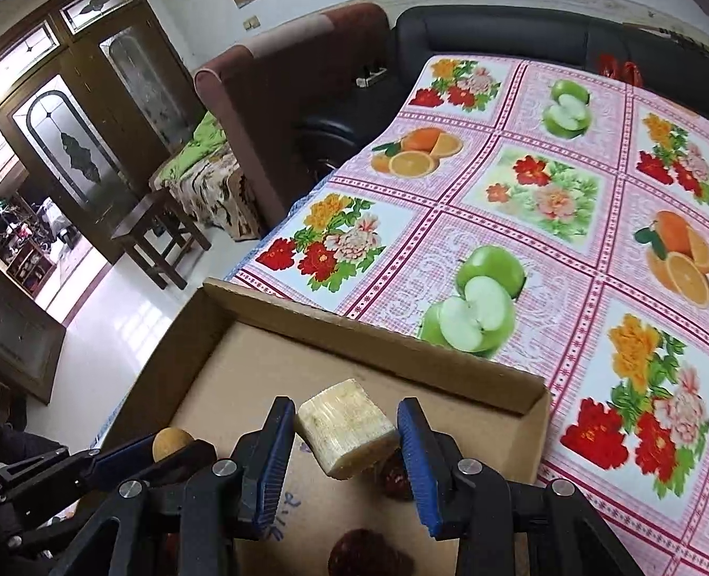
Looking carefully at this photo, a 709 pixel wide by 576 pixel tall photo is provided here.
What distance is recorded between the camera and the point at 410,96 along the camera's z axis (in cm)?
32.5

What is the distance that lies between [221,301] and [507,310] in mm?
175

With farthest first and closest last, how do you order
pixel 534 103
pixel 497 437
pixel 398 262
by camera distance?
pixel 534 103 > pixel 398 262 > pixel 497 437

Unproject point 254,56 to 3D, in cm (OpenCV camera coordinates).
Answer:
(-33.3, -81.5, 87.6)

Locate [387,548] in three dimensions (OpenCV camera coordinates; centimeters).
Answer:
(1.5, 10.3, 9.9)

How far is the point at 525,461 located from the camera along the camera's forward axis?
0.101 metres

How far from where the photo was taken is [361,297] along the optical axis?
205 millimetres

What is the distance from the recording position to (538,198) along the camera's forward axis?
0.210m

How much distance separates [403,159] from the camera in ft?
0.914

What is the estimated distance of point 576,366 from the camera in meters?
0.138

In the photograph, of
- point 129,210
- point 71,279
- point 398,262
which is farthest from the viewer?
point 71,279

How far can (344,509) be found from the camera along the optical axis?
0.407 feet

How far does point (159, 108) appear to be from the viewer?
2239mm

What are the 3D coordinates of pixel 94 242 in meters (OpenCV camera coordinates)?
(-2.248, -0.473, 2.153)

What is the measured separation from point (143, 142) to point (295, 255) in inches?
117.86

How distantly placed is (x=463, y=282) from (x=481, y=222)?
0.172 ft

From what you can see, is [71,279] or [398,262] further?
[71,279]

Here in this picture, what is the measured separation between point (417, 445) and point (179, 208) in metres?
1.878

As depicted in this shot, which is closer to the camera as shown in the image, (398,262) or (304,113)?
(398,262)

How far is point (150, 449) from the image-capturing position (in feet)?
0.416

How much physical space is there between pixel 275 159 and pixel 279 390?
1170 millimetres

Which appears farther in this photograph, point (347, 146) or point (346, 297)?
point (347, 146)

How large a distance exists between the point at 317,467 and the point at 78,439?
2.046 metres
